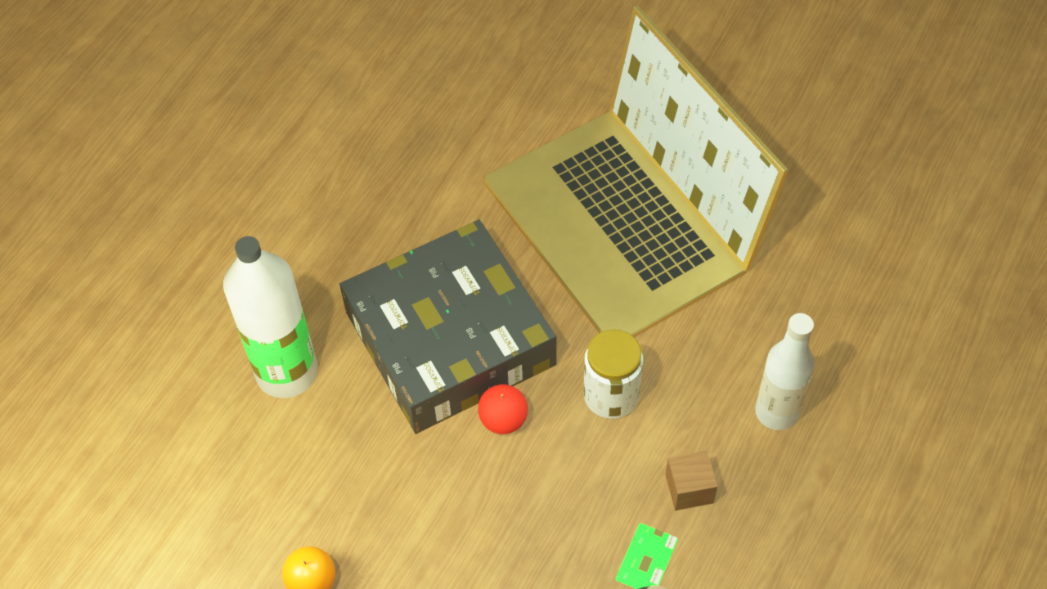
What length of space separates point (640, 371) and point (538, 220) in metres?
0.344

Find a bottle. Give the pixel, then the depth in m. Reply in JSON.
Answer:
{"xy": [270, 320], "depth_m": 1.870}

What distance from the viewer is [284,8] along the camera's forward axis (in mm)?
2427

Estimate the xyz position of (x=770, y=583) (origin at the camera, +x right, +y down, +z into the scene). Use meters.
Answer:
(0.316, 0.370, 1.887)

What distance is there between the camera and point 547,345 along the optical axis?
200.1 centimetres

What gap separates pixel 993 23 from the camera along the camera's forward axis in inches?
93.76

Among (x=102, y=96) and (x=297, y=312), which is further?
(x=102, y=96)

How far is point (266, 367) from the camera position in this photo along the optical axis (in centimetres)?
197.2

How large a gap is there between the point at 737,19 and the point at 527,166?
0.455 metres

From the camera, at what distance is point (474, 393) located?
2.000m

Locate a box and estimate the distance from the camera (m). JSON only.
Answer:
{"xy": [448, 325], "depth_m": 2.005}

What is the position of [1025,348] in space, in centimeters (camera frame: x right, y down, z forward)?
(70.1, 7.6, 206.2)

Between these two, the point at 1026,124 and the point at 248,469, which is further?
the point at 1026,124

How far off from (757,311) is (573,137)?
1.309 feet

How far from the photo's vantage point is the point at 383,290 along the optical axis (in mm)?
2037

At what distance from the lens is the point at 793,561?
1.902 meters

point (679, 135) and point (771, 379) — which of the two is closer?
point (771, 379)

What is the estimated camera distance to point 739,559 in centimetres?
190.4

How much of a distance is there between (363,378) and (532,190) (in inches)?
15.42
